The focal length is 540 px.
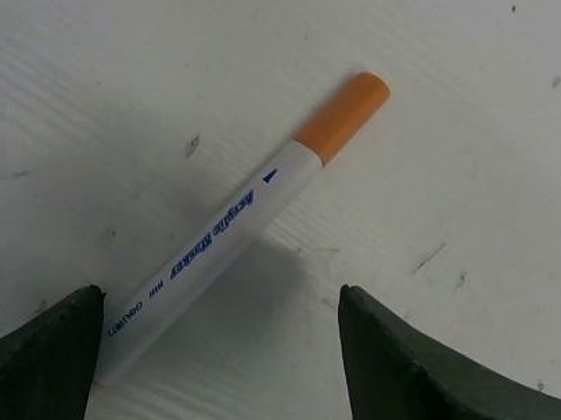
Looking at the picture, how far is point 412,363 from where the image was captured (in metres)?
0.093

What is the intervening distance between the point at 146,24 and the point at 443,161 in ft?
0.334

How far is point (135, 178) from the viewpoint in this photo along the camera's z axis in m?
0.150

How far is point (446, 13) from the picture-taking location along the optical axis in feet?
0.569

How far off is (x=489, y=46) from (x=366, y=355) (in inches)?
4.55

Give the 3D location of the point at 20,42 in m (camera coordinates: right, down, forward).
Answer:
(-0.068, -0.044, 0.138)

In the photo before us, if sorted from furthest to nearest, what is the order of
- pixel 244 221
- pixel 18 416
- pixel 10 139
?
pixel 244 221 → pixel 10 139 → pixel 18 416

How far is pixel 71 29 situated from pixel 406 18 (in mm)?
100

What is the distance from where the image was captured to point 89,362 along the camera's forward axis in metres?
0.130

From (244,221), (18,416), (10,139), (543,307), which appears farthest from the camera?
(543,307)

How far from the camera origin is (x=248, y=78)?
0.157 meters

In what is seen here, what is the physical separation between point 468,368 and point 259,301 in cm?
8.2

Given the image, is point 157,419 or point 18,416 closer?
point 18,416

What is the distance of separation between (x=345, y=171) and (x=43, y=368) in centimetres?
10.3

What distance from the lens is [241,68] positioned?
156 millimetres

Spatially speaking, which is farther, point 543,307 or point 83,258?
point 543,307

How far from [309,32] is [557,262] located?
0.395 ft

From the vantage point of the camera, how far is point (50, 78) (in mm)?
141

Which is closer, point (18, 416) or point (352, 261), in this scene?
point (18, 416)

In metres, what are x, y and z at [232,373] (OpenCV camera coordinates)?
(-0.015, 0.050, 0.164)

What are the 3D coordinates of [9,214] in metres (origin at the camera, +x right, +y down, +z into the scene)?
(-0.073, 0.001, 0.141)

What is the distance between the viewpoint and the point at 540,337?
19.7 centimetres

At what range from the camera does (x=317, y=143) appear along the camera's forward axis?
0.530ft
